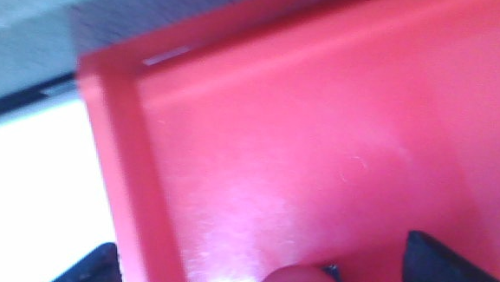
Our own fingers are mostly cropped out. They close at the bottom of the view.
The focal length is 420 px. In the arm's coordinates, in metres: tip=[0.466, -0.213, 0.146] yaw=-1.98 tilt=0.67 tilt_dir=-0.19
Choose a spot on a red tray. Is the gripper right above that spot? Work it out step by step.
Red tray: pixel (360, 120)
Spot straight below the gripper: (286, 272)
Gap right in the image ≈ 0.038 m
Gap up in the image ≈ 0.083 m
Image right, in the arm's axes = (cos(yaw), sin(yaw)) = (cos(-1.98), sin(-1.98)) = (-0.398, -0.917)
Image up, in the arm's axes = (-sin(yaw), cos(yaw)) = (0.917, -0.398)
Move = gap right × image right + gap up × image up = 0.038 × (-0.398, -0.917) + 0.083 × (0.917, -0.398) = (0.061, -0.068) m
Goal = tip + move = (0.466, -0.213) + (0.061, -0.068) = (0.527, -0.281) m
Length of the move = √(0.061² + (-0.068)²) = 0.091 m
Lined up (within 0.02 m)? 0.091 ≥ 0.02, so no
